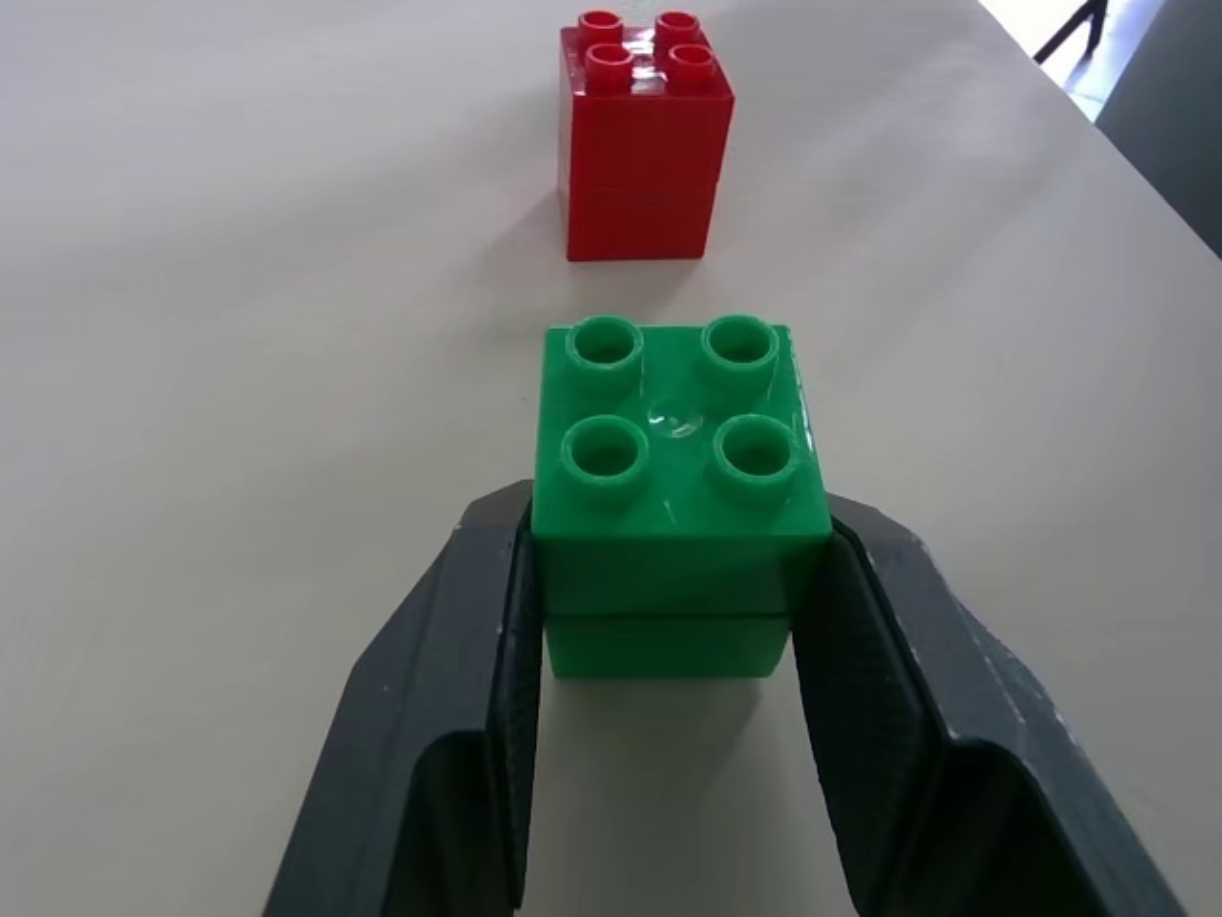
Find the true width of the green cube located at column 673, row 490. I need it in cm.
Around 2.9 cm
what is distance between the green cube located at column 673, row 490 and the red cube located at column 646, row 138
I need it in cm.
Around 9.2 cm
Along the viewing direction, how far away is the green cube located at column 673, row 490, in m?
Around 0.077 m
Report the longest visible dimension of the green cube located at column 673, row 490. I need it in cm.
Around 4.4 cm
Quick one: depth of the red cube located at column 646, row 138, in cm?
Around 14.2 cm
